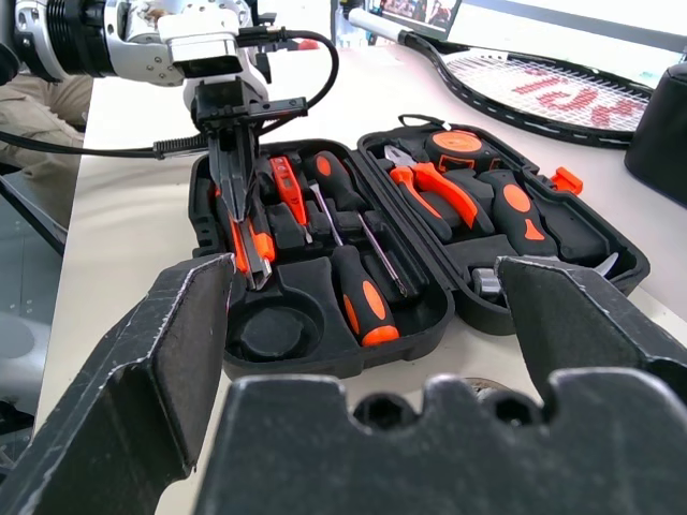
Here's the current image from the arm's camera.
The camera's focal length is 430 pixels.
[request] The screwdriver handle near (x=368, y=313) is how far from the camera (cm)? Roughly is fine. Tell me briefly.
[reply] Maybe 24 centimeters.
[request] How wide should I open the fingers to get around the screwdriver handle near (x=368, y=313) (cm)? Roughly is fine. Tell me briefly.
[reply] About 2 centimeters.
